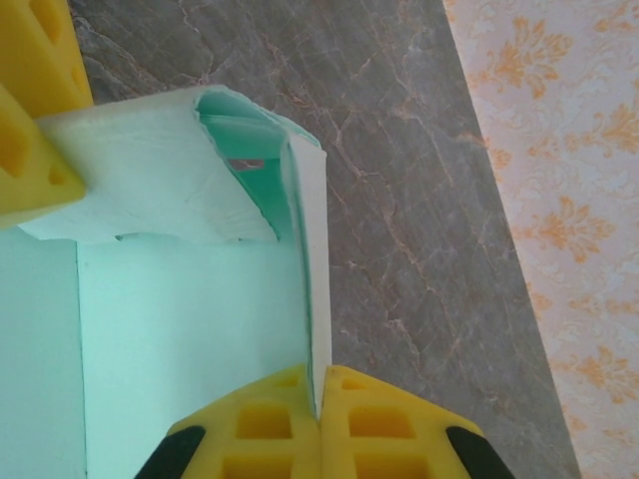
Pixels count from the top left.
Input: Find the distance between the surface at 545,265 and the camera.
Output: The surface at 545,265 lies at roughly 0.349 metres from the camera.
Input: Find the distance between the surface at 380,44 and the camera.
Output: The surface at 380,44 lies at roughly 0.253 metres from the camera.
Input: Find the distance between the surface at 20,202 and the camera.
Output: The surface at 20,202 lies at roughly 0.068 metres from the camera.
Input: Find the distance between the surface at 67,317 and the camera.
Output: The surface at 67,317 lies at roughly 0.138 metres from the camera.
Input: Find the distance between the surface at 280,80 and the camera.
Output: The surface at 280,80 lies at roughly 0.207 metres from the camera.
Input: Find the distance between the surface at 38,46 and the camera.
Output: The surface at 38,46 lies at roughly 0.082 metres from the camera.
